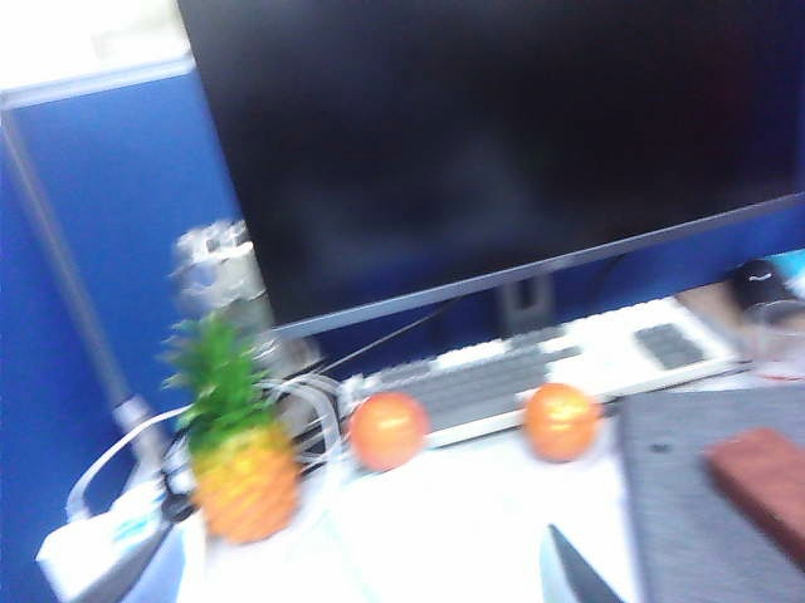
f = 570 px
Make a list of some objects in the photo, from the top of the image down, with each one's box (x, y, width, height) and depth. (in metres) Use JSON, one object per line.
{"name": "black monitor", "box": [180, 0, 625, 334], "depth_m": 0.549}
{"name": "black computer mouse", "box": [730, 259, 65, 51], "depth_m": 0.711}
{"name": "white keyboard", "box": [341, 298, 399, 148], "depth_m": 0.662}
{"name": "clear plastic cup", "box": [750, 300, 55, 81], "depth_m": 0.632}
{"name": "pineapple", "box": [167, 314, 132, 229], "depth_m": 0.526}
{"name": "white cable", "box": [260, 376, 82, 167], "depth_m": 0.642}
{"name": "orange fruit", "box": [525, 383, 76, 78], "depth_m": 0.557}
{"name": "gray mat", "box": [620, 387, 185, 216], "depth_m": 0.435}
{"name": "orange fruit", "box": [348, 392, 81, 79], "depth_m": 0.552}
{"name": "white cable", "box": [65, 405, 126, 118], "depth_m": 0.582}

